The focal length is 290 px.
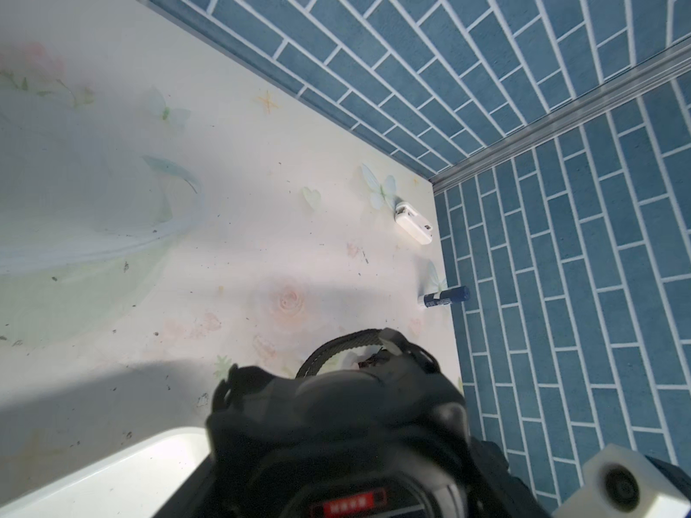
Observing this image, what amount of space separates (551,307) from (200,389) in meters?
0.616

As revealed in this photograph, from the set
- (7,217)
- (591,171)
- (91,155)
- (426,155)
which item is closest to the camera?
(7,217)

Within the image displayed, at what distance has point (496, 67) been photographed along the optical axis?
50.2 centimetres

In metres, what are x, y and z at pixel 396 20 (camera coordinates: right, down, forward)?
(0.070, -0.304, 0.417)

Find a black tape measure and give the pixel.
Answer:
(337, 431)

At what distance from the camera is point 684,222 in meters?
0.456

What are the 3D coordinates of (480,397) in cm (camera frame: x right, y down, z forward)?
(30.1, 29.1, 63.0)

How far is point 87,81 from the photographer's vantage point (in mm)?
277

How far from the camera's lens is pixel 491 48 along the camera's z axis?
18.43 inches

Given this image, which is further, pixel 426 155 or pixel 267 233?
pixel 426 155

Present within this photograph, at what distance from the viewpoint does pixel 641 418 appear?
1.487 ft

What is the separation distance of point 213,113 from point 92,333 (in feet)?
0.844

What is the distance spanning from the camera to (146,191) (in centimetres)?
28.7

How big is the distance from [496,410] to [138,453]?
0.639 m

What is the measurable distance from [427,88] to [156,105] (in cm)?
42.5

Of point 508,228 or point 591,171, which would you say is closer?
point 591,171

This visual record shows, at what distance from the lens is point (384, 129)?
61.2cm

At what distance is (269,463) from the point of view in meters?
0.063
